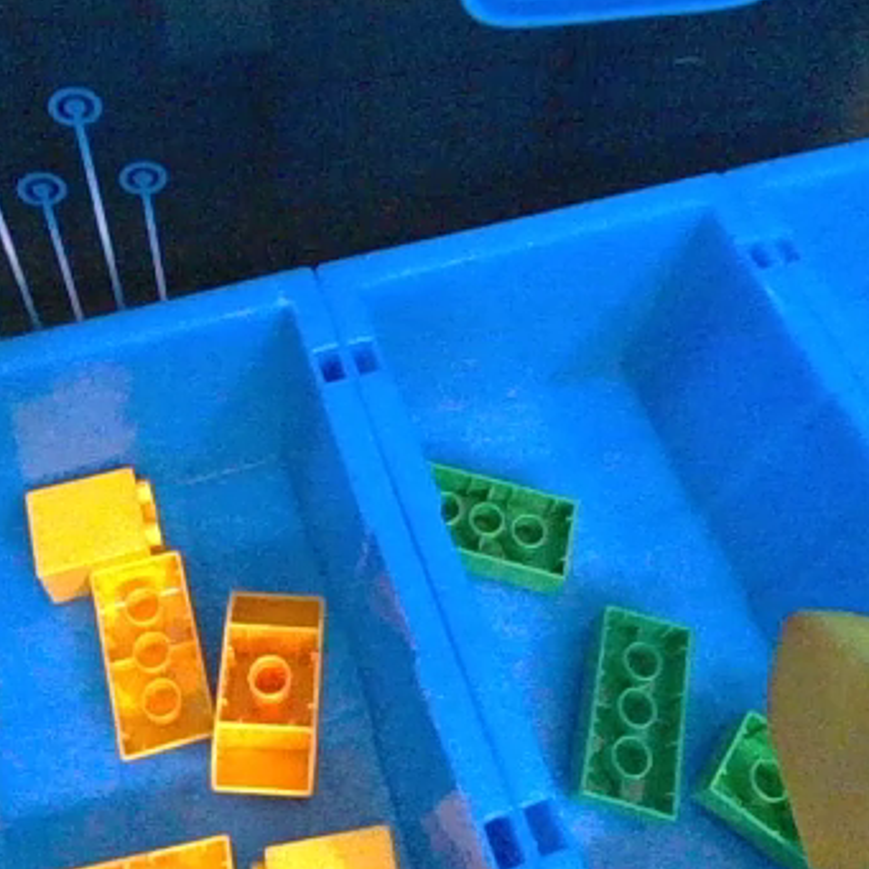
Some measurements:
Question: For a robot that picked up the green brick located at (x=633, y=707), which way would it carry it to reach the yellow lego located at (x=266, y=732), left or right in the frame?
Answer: left

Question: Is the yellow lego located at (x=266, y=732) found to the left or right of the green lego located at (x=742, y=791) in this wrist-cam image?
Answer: left

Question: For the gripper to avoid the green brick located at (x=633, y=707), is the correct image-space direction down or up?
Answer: up

